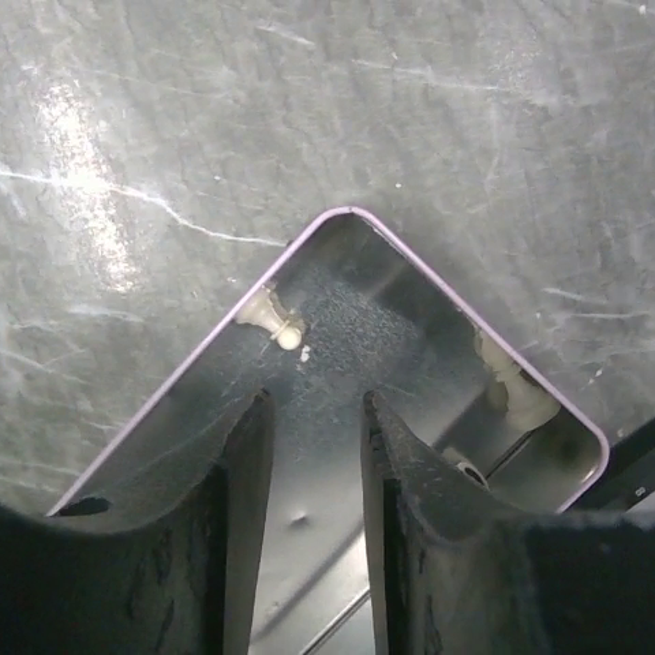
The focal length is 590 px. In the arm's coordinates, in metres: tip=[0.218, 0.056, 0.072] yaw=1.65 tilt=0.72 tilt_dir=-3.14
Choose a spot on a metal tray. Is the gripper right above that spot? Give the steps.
Metal tray: pixel (390, 321)
Where the gripper would land: (311, 346)
Gap right in the image: about 0.029 m
Gap up in the image: about 0.010 m
Image right, in the arm's axes = (cos(yaw), sin(yaw)) = (cos(1.65), sin(1.65)) = (-0.079, 0.997)
Image up, in the arm's axes = (-sin(yaw), cos(yaw)) = (-0.997, -0.079)
Move = gap right * image right + gap up * image up = 0.029 * (-0.079, 0.997) + 0.010 * (-0.997, -0.079) = (-0.012, 0.028) m
Target = tip + move = (0.218, 0.056) + (-0.012, 0.028) = (0.206, 0.084) m
Length of the move = sqrt((-0.012)^2 + 0.028^2) = 0.030 m
Lined up (within 0.02 m)? 0.030 >= 0.02, so no
